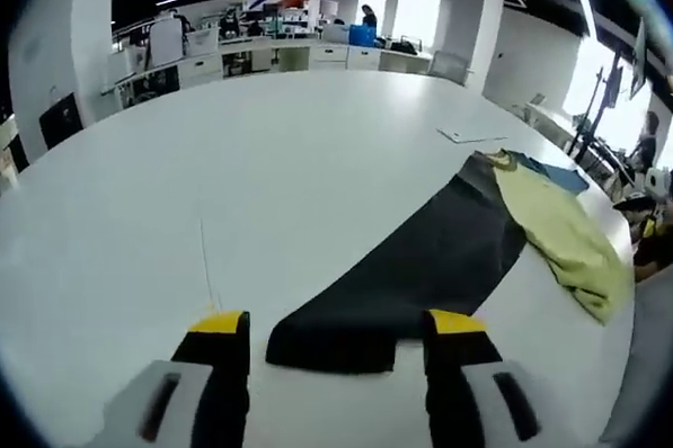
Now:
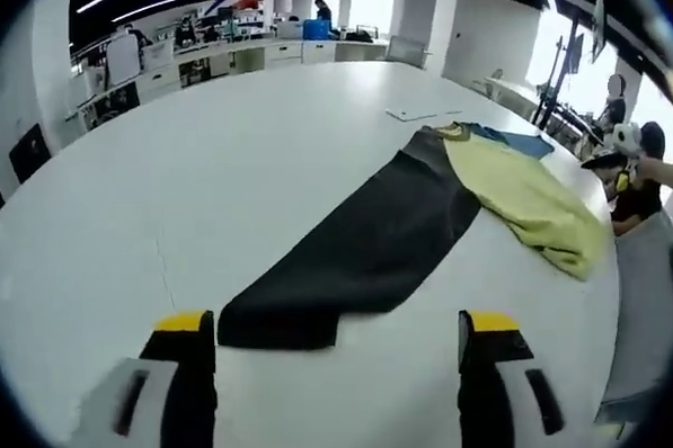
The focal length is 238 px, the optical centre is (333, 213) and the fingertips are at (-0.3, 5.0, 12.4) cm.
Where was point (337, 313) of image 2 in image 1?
[394, 339]
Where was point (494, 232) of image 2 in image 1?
[536, 269]
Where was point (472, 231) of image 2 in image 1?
[518, 266]
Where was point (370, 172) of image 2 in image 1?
[428, 194]
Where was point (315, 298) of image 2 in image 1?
[374, 322]
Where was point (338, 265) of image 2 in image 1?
[398, 288]
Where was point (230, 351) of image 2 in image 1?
[281, 370]
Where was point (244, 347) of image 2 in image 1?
[296, 366]
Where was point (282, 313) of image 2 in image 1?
[340, 334]
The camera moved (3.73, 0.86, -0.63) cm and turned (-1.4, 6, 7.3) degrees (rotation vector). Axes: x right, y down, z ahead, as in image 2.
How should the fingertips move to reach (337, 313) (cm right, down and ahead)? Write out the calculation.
Match in image 1: (394, 339)
Lens distortion: too large to triangulate
Depth by eye ≈ 16.7 cm
Right of the camera ≈ 0.2 cm
Down from the camera ≈ 7.5 cm
From the fingertips = (right, down, depth) - fingertips = (0.2, 7.5, 16.7) - (-0.3, 5.0, 12.4) = (0.5, 2.5, 4.3) cm
If I closed now, would that point be between the fingertips? no
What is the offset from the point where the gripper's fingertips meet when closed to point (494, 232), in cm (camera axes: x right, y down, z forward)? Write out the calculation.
Match in image 1: (536, 269)
Lens distortion: too large to triangulate
Depth by eye ≈ 23.9 cm
Right of the camera ≈ 19.4 cm
Down from the camera ≈ 2.3 cm
From the fingertips = (right, down, depth) - fingertips = (19.4, 2.3, 23.9) - (-0.3, 5.0, 12.4) = (19.7, -2.7, 11.5) cm
If I closed now, would that point be between the fingertips? no
